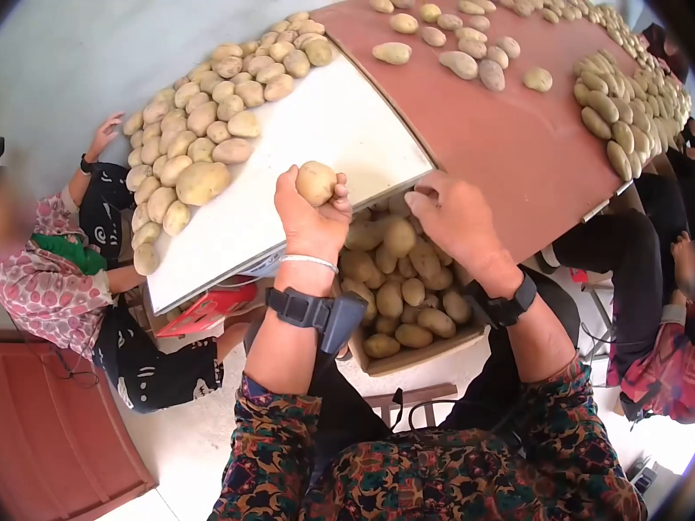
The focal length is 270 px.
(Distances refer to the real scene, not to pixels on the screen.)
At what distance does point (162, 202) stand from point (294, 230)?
1.124ft

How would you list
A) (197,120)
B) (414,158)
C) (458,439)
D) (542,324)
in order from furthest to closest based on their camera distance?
(197,120)
(414,158)
(458,439)
(542,324)

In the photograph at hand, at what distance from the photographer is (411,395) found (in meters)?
0.682

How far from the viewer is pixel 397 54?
14.64 inches

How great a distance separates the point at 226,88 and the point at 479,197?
0.513 metres

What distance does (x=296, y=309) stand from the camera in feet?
0.869

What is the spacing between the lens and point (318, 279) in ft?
0.916

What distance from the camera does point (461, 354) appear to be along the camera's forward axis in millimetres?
705

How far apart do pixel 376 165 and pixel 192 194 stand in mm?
315

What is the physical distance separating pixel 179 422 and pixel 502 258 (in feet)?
3.926

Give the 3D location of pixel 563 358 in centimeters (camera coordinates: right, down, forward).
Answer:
(24.0, 10.5, 20.6)

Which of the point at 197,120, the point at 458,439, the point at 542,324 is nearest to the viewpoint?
the point at 542,324

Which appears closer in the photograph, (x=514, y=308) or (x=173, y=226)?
(x=514, y=308)

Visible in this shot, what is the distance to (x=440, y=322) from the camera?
0.521 metres

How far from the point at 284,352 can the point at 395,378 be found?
562mm

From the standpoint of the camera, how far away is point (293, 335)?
26.9 cm

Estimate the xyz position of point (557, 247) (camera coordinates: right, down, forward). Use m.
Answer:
(0.550, -0.036, 0.536)

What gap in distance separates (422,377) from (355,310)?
0.567m

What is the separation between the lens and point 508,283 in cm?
22.7

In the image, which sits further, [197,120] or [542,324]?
[197,120]

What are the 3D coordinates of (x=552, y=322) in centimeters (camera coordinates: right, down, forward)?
(22.1, 6.5, 21.9)

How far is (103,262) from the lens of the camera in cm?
57.0

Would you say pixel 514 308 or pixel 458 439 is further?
pixel 458 439
